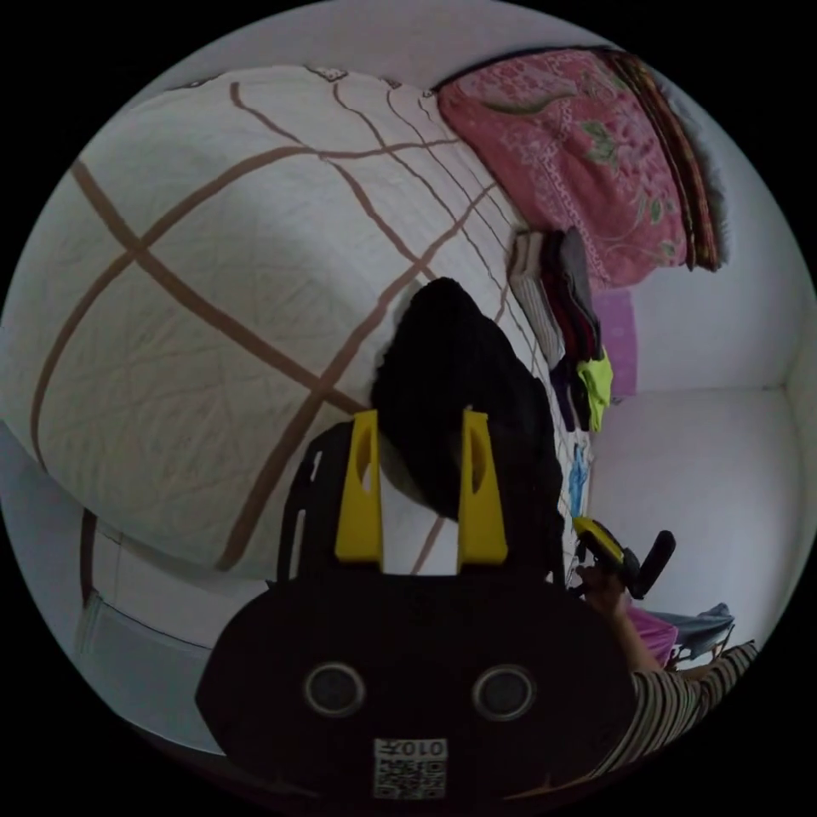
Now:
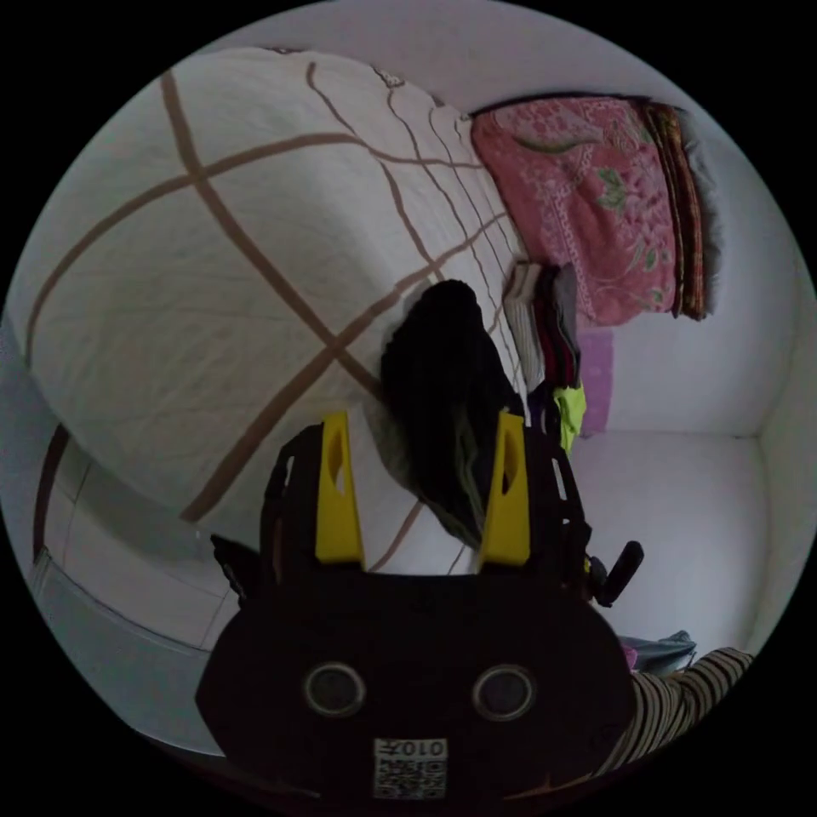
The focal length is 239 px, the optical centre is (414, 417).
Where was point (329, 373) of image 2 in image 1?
[321, 416]
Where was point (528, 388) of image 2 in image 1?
[550, 366]
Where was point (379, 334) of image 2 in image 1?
[369, 361]
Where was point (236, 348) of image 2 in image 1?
[220, 420]
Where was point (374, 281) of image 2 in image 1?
[352, 302]
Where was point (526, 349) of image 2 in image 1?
[541, 325]
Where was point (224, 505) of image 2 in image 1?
[245, 562]
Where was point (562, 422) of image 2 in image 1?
[590, 396]
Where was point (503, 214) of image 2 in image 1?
[492, 185]
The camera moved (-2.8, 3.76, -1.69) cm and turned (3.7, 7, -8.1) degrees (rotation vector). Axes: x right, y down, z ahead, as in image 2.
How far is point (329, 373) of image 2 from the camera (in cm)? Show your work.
In image 1: (321, 416)
Lens distortion: small
With the camera's turn undone = (321, 416) rotated by (-3.7, -7, 8.1) degrees = (286, 416)
Shift in x = 286 - 329 = -43 px
Pixels from centre = 286 - 414 = -128 px
Depth = (focal length · move right - pixels from centre · move ahead) / shift = (239 · (-2.8) - (-128) · (-1.69)) / (-43) = (-669.2 - 216.32) / (-43) = -885.52 / (-43) = 20.6 cm
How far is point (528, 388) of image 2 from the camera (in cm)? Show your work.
In image 1: (550, 366)
Lens distortion: too large to triangulate
Estimated depth ≈ 77.1 cm
